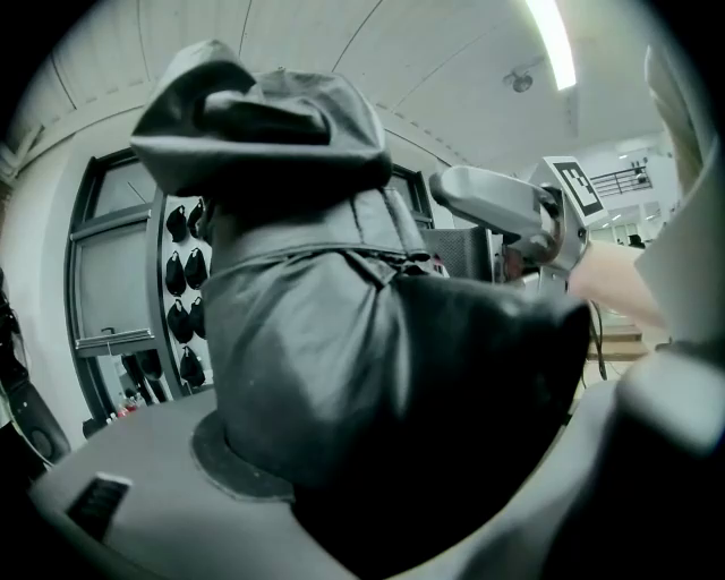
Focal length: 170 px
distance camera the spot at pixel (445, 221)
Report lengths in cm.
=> 179.8
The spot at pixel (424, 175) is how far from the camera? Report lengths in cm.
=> 188.4
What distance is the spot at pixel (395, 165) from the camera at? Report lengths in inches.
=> 69.3
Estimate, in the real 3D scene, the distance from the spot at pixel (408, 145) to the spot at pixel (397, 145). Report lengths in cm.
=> 14.8
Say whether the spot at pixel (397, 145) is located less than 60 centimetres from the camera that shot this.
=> no
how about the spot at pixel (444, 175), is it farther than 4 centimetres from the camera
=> yes
